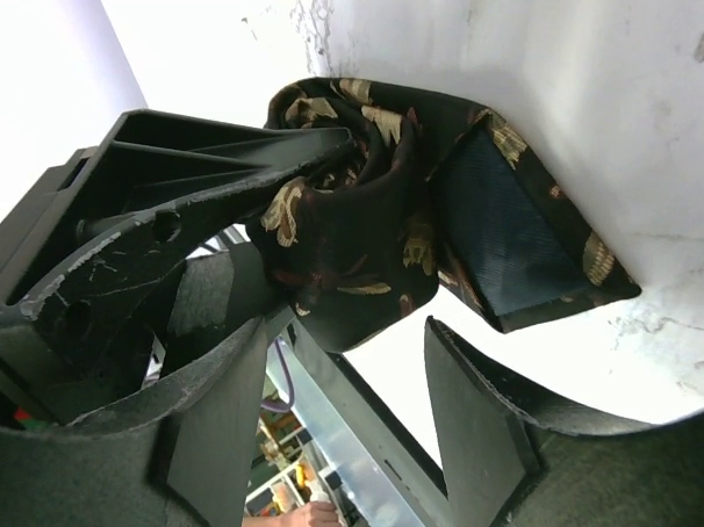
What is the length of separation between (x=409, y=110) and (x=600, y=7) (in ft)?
0.208

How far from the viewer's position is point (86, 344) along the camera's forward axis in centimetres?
9.9

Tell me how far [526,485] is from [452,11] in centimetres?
11.0

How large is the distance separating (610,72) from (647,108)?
10 millimetres

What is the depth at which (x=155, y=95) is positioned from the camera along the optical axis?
540 millimetres

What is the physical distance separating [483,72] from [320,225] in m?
0.061

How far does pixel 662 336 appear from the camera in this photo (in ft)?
0.364

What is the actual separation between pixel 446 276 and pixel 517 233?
1.82 inches

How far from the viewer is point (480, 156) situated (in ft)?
0.414

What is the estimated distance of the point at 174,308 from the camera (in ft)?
0.585

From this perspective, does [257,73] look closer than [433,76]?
No

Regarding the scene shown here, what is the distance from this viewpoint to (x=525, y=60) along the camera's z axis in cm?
10.6

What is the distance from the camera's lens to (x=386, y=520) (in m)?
0.594

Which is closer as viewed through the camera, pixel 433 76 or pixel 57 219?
pixel 57 219

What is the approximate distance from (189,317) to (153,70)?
1.325 ft

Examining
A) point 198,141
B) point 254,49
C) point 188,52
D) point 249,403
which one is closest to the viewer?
point 249,403

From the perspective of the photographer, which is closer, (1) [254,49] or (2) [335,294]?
(2) [335,294]

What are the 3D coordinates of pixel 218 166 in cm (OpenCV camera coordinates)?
(-4.4, -3.2, 15.0)

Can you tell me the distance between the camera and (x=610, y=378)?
133mm

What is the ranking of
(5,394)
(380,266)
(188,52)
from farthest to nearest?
(188,52), (380,266), (5,394)

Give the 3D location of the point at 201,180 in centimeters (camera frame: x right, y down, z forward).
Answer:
(-5.0, -2.7, 15.0)

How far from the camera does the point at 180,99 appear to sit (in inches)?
17.14

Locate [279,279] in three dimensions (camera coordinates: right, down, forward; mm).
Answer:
(-25, 6, 160)
